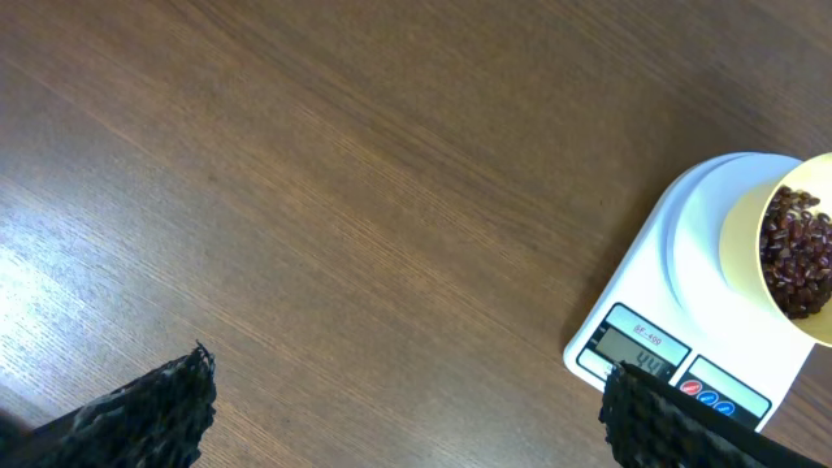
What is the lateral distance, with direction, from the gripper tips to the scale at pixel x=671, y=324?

right: 7 inches

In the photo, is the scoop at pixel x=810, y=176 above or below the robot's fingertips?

above

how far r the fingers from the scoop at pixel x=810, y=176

13 inches

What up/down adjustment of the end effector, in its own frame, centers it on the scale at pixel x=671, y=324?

down: 5 inches

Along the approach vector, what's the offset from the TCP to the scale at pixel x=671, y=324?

7 inches

